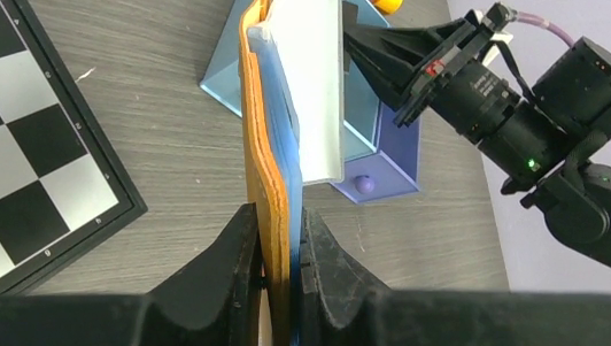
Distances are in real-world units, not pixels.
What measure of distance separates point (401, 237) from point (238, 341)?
52.3cm

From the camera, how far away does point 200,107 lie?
40.5 centimetres

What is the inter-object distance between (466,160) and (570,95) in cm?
41.3

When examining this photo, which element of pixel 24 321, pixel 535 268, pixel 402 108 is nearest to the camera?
pixel 24 321

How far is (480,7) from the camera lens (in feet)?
2.84

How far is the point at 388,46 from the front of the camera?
430 millimetres

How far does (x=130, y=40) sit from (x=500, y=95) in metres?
0.30

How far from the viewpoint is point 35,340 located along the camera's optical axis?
0.03 metres

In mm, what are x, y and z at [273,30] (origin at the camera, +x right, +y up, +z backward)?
(-12, 53, -181)

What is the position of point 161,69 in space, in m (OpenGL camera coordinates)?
(-0.114, 0.082, -0.384)

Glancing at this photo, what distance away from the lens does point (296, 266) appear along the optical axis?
11.4 cm

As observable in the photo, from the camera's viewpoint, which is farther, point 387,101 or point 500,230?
point 500,230

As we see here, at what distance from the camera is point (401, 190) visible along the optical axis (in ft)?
1.62

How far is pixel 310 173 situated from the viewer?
0.670ft

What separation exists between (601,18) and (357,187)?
0.53 meters

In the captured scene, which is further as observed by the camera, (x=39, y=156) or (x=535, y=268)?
(x=535, y=268)

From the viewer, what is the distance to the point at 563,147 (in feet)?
1.33

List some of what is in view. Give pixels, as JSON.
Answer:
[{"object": "pale clear sleeves", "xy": [310, 76]}]
